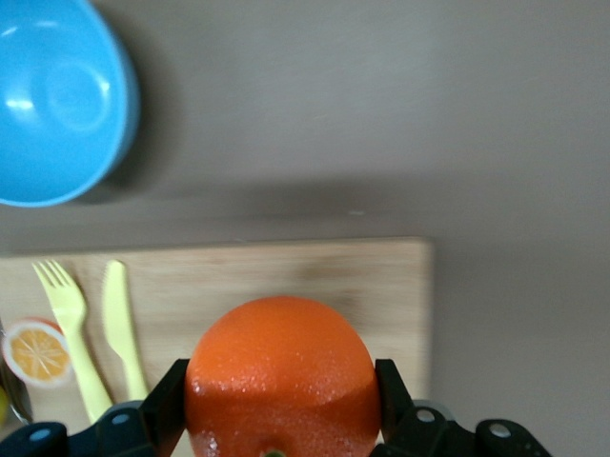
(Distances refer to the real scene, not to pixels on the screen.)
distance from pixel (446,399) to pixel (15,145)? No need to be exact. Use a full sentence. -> The real-world distance between pixel (446,399) and pixel (15,145) is approximately 38 centimetres.
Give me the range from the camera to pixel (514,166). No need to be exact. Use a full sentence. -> Pixel (514,166) has a depth from the camera of 26 centimetres.
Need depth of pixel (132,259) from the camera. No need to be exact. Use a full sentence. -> Pixel (132,259) appears at a camera distance of 27 centimetres.
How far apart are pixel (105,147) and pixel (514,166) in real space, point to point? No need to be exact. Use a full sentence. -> As the crow flies, pixel (105,147) to pixel (514,166) is 28 centimetres.
